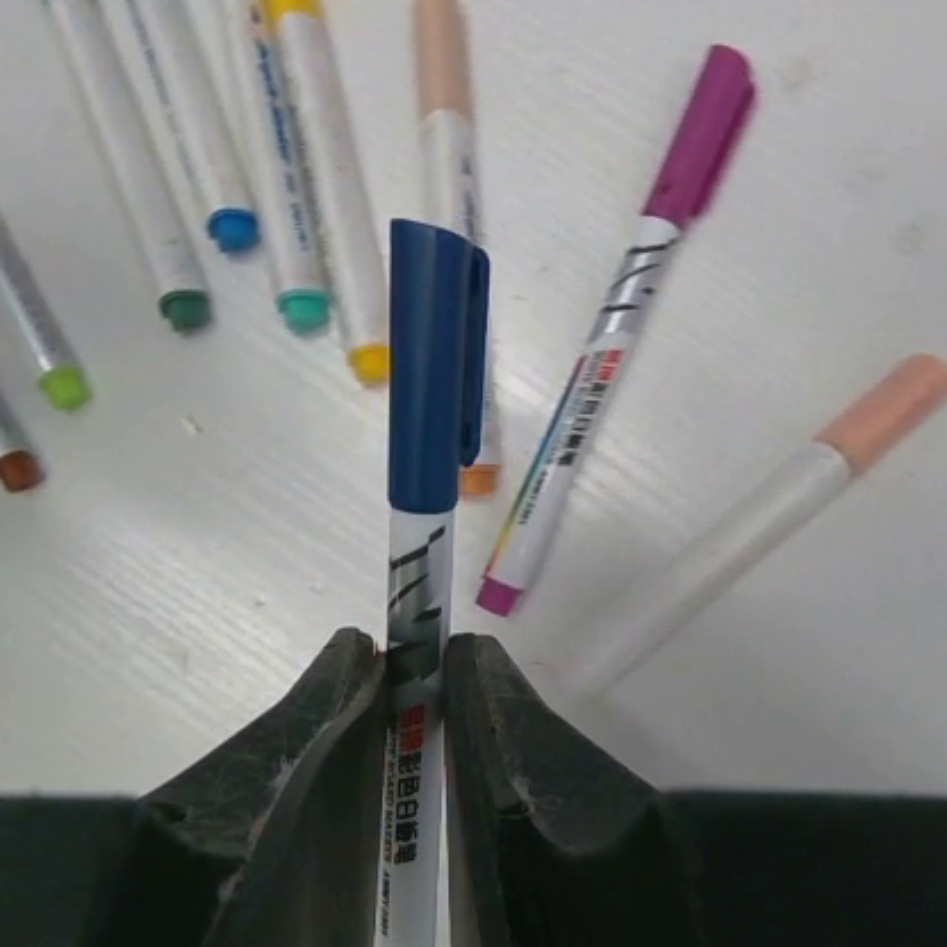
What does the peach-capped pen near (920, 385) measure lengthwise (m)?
0.109 m
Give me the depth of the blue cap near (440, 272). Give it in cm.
12.4 cm
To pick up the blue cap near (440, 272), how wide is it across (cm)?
1.3 cm
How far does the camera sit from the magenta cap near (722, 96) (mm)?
203 mm
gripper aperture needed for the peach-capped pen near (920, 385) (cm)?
1.3 cm
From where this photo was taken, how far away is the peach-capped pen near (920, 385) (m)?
0.197 m
